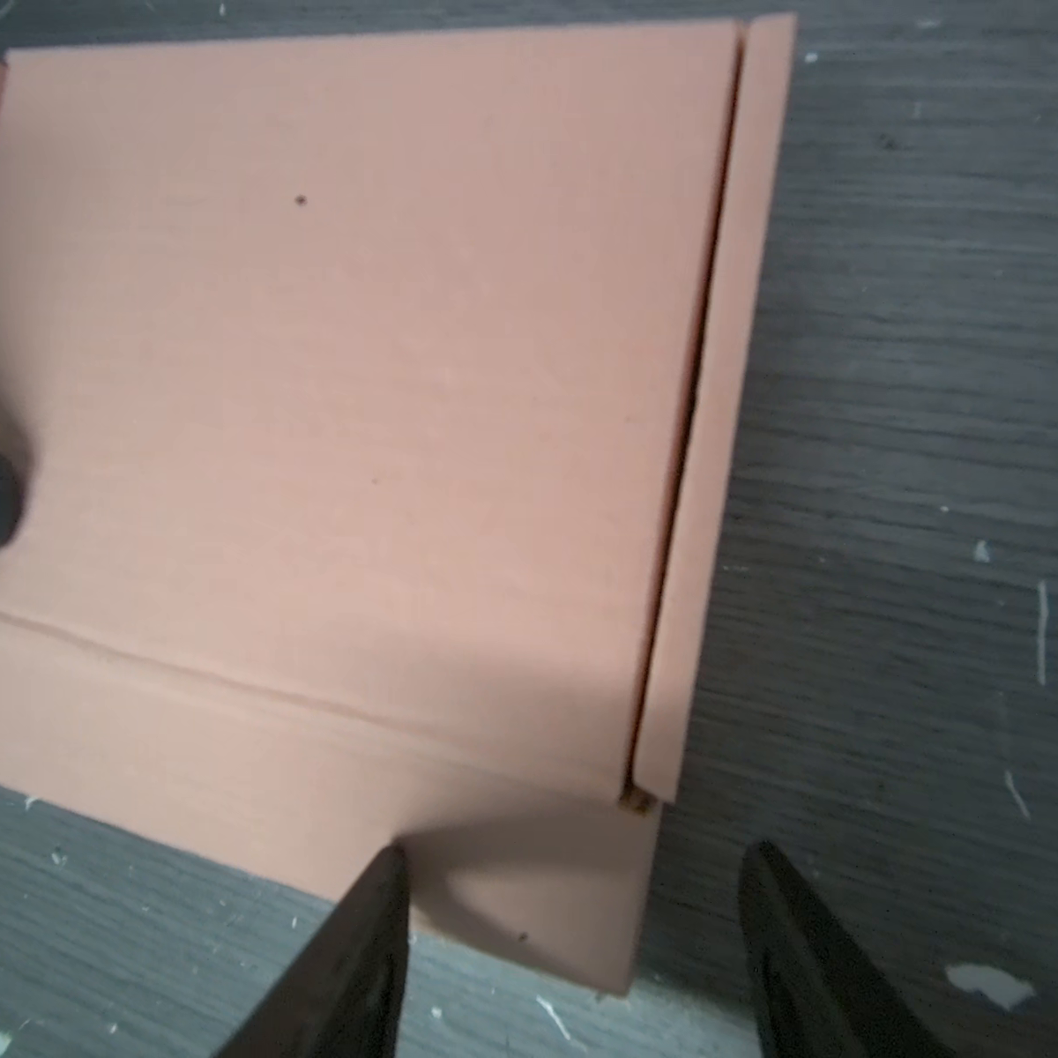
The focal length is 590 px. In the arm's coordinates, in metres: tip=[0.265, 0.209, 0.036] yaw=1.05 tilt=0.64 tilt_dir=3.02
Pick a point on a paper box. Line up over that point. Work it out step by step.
Paper box: at (339, 299)
Going straight down, the gripper lands at: (573, 873)
Error right in the image ≈ -0.032 m
Error up in the image ≈ 0.084 m
Image right, in the arm's axes = (cos(yaw), sin(yaw)) = (cos(1.05), sin(1.05)) = (0.498, 0.867)
Image up, in the arm's axes = (-sin(yaw), cos(yaw)) = (-0.867, 0.498)
Move = error right · image right + error up · image up = -0.032 · (0.498, 0.867) + 0.084 · (-0.867, 0.498) = (-0.089, 0.014) m
New position = tip + move = (0.265, 0.209) + (-0.089, 0.014) = (0.176, 0.223) m
Distance to move = √((-0.089)² + 0.014²) = 0.090 m
Lined up already (within 0.02 m)? 0.090 ≥ 0.02, so no
